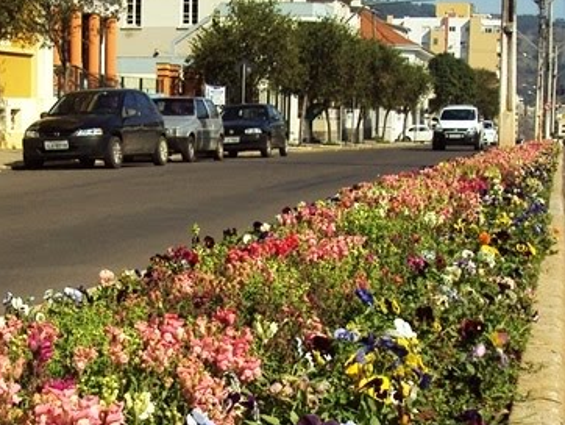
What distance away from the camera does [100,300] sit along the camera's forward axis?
240 inches

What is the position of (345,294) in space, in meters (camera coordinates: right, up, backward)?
(0.29, -0.38, -6.42)

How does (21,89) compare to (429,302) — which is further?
(21,89)

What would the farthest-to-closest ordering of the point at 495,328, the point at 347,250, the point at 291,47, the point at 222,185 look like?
1. the point at 291,47
2. the point at 222,185
3. the point at 347,250
4. the point at 495,328

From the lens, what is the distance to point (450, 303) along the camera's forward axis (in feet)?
20.8

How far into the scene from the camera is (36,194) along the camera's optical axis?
761 inches

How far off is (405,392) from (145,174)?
2115 cm

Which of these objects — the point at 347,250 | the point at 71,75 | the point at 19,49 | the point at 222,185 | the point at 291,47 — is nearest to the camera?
the point at 347,250

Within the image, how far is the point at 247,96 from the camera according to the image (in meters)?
60.1

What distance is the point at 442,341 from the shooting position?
579 centimetres

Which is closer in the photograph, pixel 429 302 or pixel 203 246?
pixel 429 302

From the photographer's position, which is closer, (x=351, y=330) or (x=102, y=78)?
(x=351, y=330)

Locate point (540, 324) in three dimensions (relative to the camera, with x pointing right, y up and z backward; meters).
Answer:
(1.46, -0.63, -7.99)

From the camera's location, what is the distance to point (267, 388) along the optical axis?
14.8 feet

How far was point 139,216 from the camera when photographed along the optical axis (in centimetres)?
1617

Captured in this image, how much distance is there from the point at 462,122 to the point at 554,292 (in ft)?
151

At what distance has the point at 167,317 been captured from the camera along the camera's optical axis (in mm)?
4894

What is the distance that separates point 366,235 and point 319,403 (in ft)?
15.6

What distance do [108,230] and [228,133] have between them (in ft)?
79.9

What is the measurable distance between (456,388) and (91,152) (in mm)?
21701

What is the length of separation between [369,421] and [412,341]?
0.72m

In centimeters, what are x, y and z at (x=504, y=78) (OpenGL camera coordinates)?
(490, 294, -3145)

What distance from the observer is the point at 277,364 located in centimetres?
485
